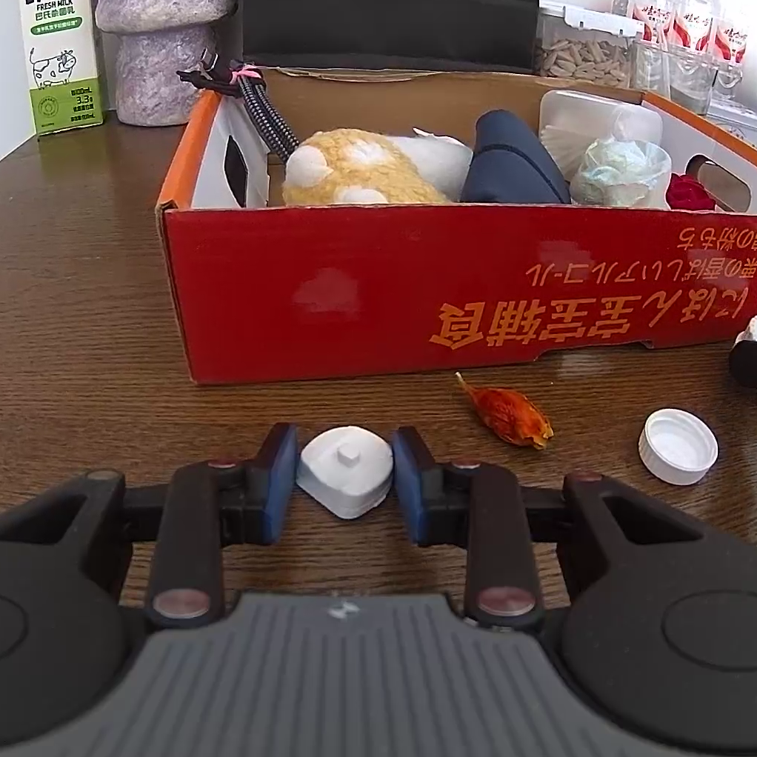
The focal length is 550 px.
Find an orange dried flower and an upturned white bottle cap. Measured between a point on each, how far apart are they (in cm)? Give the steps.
Orange dried flower: at (508, 415), depth ~ 17.5 cm
Upturned white bottle cap: at (678, 445), depth ~ 16.3 cm
Gap across the image ~ 6.3 cm
Depth gap = 17.5 - 16.3 = 1.2 cm
Distance = sqrt(gap across the image**2 + depth gap**2) = sqrt(6.3**2 + 1.2**2) = 6.4 cm
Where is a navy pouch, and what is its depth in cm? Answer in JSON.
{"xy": [507, 166], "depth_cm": 22.3}
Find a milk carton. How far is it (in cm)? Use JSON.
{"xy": [58, 32], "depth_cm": 42.4}
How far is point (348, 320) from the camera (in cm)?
18.4
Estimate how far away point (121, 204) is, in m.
0.33
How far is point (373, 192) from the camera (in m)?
0.21
